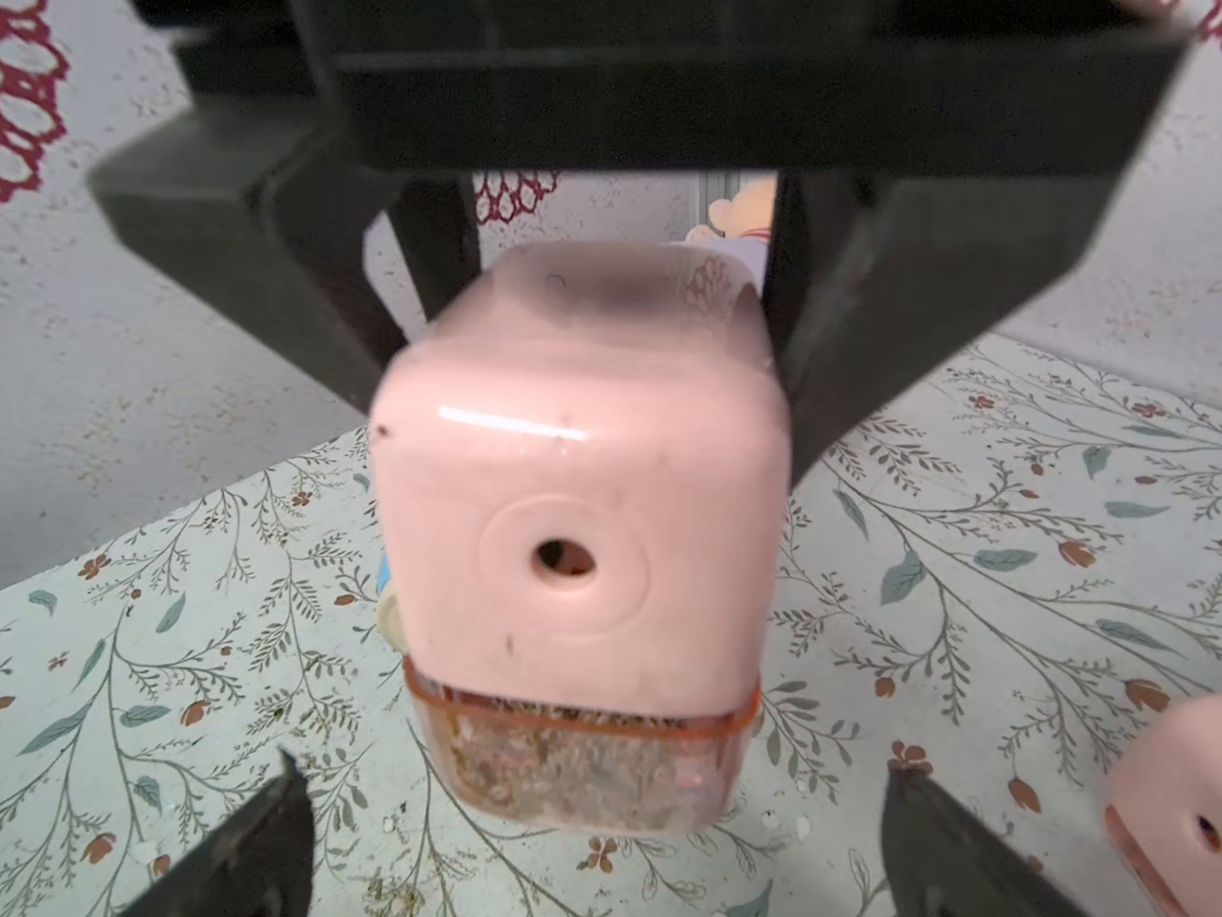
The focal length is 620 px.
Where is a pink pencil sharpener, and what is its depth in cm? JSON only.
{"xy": [583, 445], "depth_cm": 6.9}
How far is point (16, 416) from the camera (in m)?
0.40
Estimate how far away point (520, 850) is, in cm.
23.4
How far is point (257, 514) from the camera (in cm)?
39.9
